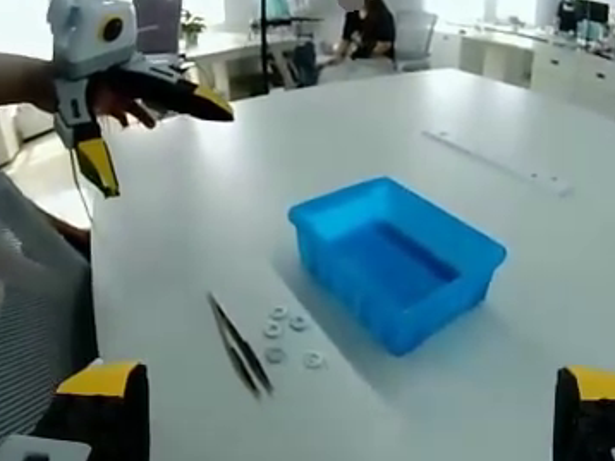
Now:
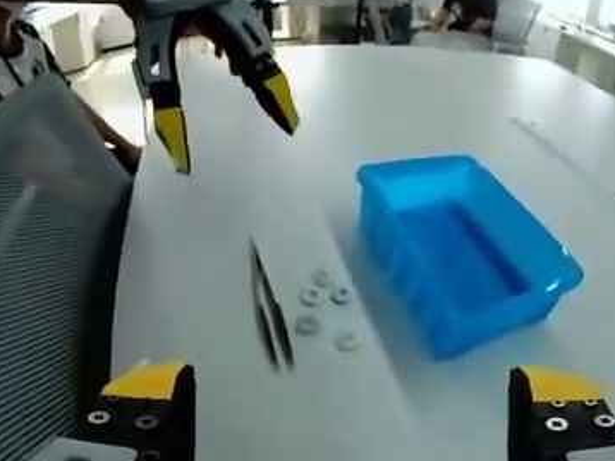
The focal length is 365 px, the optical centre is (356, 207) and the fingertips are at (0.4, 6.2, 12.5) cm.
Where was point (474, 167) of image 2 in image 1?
[393, 186]
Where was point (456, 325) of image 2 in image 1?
[403, 325]
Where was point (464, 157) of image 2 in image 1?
[382, 179]
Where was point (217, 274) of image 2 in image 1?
[184, 326]
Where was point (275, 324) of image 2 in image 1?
[247, 359]
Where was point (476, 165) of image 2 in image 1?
[394, 184]
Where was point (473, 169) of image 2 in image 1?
[392, 188]
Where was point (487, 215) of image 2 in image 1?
[412, 226]
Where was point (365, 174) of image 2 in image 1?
[295, 214]
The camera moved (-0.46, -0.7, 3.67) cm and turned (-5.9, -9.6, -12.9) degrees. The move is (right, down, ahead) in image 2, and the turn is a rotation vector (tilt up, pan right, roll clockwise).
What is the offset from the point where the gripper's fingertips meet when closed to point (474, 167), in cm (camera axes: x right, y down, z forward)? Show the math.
In image 1: (393, 186)
Lens distortion: too large to triangulate
Depth by eye ≈ 33.1 cm
Right of the camera ≈ 11.2 cm
Down from the camera ≈ -3.8 cm
From the fingertips = (right, down, depth) - fingertips = (11.2, -3.8, 33.1) - (0.4, 6.2, 12.5) = (10.8, -10.0, 20.6) cm
Between the fingers? no
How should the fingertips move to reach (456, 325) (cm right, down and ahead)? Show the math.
In image 1: (403, 325)
Lens distortion: too large to triangulate
Depth by eye ≈ 19.1 cm
Right of the camera ≈ 5.6 cm
Down from the camera ≈ 6.6 cm
From the fingertips = (right, down, depth) - fingertips = (5.6, 6.6, 19.1) - (0.4, 6.2, 12.5) = (5.2, 0.4, 6.6) cm
Between the fingers? no
